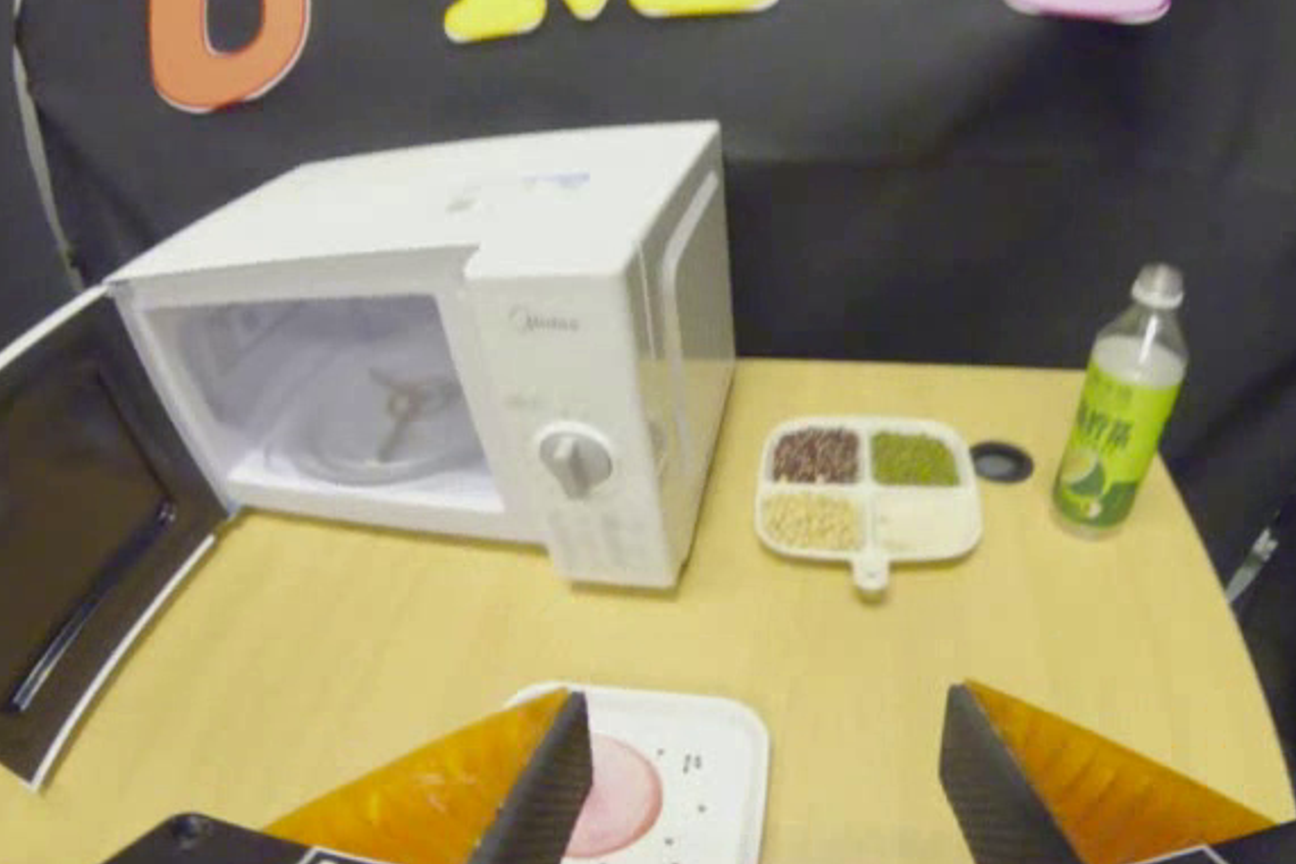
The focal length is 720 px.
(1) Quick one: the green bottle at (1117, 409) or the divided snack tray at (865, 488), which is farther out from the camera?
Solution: That's the divided snack tray.
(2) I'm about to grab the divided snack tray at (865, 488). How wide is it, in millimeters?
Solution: Probably around 161 millimeters.
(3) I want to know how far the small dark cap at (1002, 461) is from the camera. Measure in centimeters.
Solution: It's roughly 54.7 centimeters from the lens.
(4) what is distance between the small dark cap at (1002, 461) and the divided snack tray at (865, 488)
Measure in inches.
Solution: About 4.7 inches.
